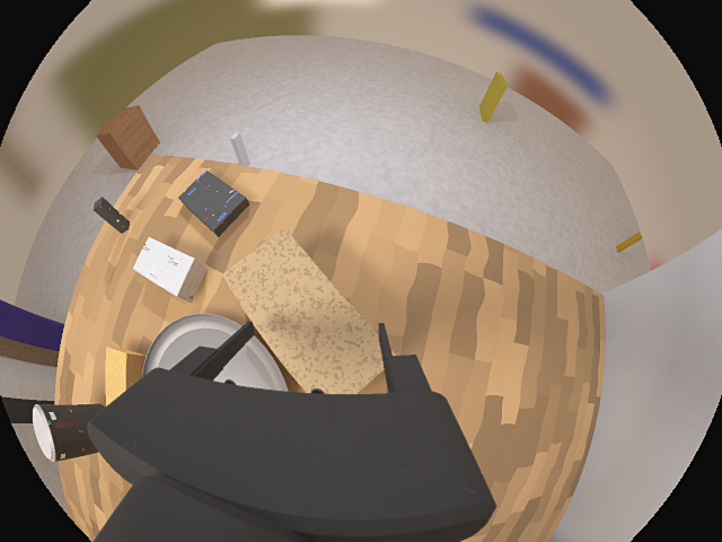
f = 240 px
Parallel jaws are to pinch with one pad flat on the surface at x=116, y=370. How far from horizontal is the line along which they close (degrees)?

90 degrees

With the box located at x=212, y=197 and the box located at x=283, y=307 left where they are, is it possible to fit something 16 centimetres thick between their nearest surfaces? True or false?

False

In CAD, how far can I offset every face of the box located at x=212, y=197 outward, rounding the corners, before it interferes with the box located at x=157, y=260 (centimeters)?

4 centimetres

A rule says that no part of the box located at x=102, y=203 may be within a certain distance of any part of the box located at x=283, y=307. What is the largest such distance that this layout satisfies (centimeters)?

25 centimetres

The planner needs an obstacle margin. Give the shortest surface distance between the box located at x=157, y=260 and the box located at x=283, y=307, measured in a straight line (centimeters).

6 centimetres

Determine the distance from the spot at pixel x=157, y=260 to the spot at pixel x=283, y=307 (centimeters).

18 centimetres

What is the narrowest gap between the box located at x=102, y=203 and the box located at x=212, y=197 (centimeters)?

11 centimetres

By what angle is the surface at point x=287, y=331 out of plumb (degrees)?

90 degrees

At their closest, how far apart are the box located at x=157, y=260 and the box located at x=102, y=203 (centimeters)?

10 centimetres

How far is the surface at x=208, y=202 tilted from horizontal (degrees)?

0 degrees

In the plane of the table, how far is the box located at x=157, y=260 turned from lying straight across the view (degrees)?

17 degrees

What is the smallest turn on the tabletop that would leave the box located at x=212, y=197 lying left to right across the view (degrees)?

34 degrees

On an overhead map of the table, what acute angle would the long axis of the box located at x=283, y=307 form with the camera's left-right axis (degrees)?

48 degrees

